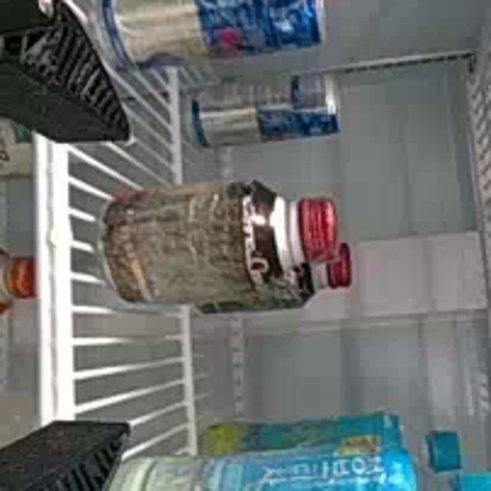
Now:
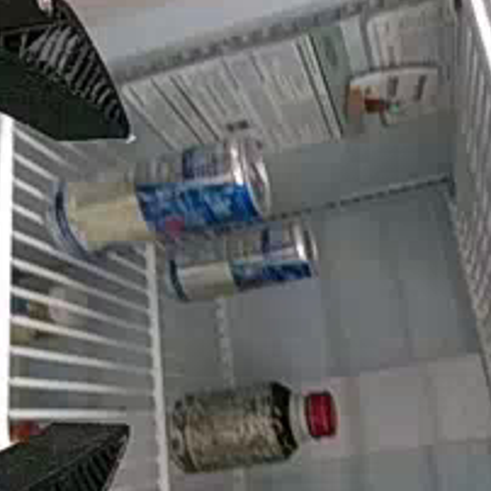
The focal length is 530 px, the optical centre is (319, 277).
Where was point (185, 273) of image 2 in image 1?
[208, 117]
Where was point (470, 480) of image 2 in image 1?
[455, 346]
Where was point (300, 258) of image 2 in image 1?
[328, 109]
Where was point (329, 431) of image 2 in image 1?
[346, 282]
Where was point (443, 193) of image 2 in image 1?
[462, 69]
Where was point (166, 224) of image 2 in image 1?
[222, 37]
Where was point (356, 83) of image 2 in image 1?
out of view
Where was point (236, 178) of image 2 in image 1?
out of view
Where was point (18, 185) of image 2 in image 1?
out of view
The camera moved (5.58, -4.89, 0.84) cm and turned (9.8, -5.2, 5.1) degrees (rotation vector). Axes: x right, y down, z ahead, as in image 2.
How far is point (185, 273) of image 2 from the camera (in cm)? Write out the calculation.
In image 1: (208, 117)
Lens distortion: small
With the camera's turn undone = (208, 117) rotated by (-9.8, 5.2, -5.1) degrees = (251, 221)
Parallax in x = 251 − 185 = 66 px
Pixels from centre = 251 − 319 = -68 px
Depth = (focal length × move right − pixels from centre × move ahead) ÷ parallax = (530 × 5.58 − (-68) × 0.84) ÷ 66 = (2957.4 − (-57.12)) ÷ 66 = 3014.52 ÷ 66 = 45.7 cm
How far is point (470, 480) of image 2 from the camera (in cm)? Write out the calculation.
In image 1: (455, 346)
Lens distortion: small
With the camera's turn undone = (455, 346) rotated by (-9.8, 5.2, -5.1) degrees = (524, 429)
Parallax in x = 524 − 470 = 54 px
Pixels from centre = 524 − 319 = 205 px
Depth = (focal length × move right − pixels from centre × move ahead) ÷ parallax = (530 × 5.58 − 205 × 0.84) ÷ 54 = (2957.4 − 172.2) ÷ 54 = 2785.2 ÷ 54 = 51.6 cm
